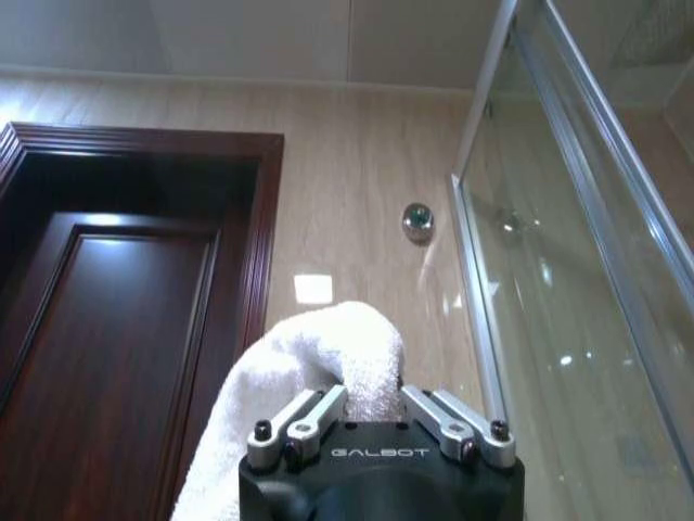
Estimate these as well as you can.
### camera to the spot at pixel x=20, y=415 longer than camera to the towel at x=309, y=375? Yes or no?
Yes.

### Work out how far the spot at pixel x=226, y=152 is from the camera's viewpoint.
Approximately 103.2 cm.

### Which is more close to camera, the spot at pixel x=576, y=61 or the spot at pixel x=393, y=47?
The spot at pixel x=576, y=61.

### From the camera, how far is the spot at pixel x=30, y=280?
Approximately 94.6 cm.

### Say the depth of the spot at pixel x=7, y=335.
Approximately 87.4 cm.

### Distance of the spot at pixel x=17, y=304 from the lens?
Approximately 91.3 cm.

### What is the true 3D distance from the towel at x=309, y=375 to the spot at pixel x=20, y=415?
Approximately 97.9 cm.

